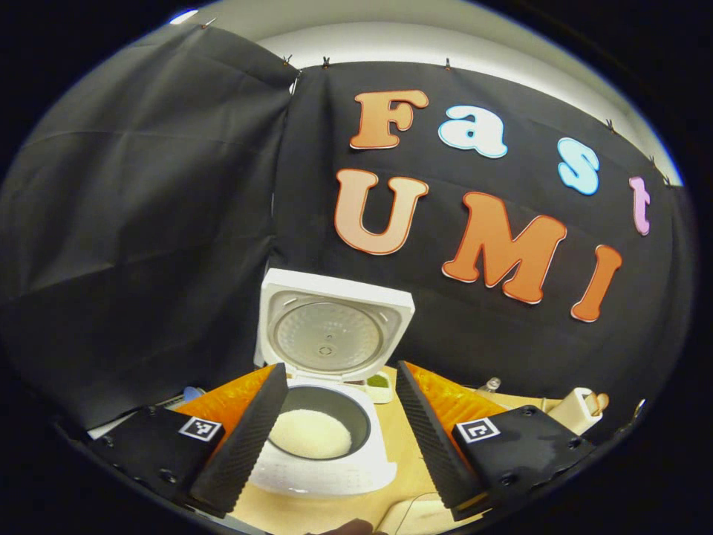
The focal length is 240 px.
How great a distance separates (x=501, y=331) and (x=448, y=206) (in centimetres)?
48.9

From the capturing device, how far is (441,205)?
68.0cm

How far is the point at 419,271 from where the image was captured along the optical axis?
0.736m

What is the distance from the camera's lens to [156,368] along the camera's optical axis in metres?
0.554

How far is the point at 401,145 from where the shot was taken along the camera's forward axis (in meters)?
0.713

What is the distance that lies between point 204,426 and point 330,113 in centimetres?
110.7

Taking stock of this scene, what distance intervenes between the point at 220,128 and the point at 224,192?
26.2 centimetres

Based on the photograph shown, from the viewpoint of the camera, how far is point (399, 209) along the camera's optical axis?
73.6 centimetres

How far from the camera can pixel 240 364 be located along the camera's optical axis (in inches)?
42.15

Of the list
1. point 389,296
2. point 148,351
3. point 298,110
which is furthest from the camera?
point 298,110

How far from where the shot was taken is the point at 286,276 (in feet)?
1.140

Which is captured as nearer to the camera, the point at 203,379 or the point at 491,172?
the point at 491,172

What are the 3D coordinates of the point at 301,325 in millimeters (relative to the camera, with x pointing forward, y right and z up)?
(376, -91, -109)

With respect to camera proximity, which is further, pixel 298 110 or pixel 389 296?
pixel 298 110

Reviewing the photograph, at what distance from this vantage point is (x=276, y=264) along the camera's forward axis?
1.013m

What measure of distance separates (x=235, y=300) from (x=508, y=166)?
1.156 metres

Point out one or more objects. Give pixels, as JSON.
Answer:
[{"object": "white rice cooker", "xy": [318, 464]}]

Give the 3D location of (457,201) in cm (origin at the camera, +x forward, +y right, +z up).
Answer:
(65.9, 31.4, 22.9)
